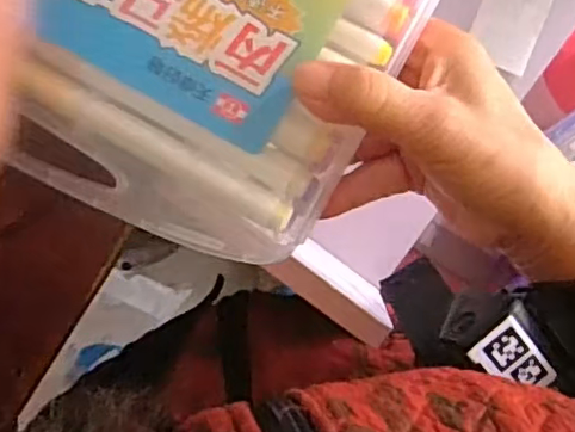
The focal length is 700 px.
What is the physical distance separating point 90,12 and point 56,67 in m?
0.024

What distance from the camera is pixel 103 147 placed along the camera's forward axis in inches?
11.09

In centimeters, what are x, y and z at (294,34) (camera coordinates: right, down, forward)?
(0.3, -6.8, 26.5)

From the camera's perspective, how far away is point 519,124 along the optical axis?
0.257 m

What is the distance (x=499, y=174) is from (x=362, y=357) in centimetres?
11.5

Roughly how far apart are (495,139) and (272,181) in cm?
8.4

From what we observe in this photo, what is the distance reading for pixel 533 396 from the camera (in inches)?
9.02

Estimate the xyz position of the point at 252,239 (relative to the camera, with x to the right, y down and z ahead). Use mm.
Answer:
(-12, 9, 275)

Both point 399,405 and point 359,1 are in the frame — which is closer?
point 399,405

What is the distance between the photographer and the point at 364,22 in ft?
0.863

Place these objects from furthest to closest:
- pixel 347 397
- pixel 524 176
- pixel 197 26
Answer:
pixel 197 26 → pixel 524 176 → pixel 347 397

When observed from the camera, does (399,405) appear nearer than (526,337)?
Yes

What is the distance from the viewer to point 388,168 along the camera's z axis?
0.299 meters

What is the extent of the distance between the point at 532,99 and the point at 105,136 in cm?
44.8

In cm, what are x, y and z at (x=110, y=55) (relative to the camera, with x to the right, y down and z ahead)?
(-6.5, -6.0, 27.8)

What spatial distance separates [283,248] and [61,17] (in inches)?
4.71

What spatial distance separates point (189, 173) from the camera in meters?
0.276

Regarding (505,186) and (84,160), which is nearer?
(505,186)

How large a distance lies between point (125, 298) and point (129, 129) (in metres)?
0.920

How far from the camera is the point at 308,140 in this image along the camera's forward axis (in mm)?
265

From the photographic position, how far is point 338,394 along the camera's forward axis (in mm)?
211

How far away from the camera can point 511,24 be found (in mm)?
494

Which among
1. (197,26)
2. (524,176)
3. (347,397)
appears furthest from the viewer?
(197,26)
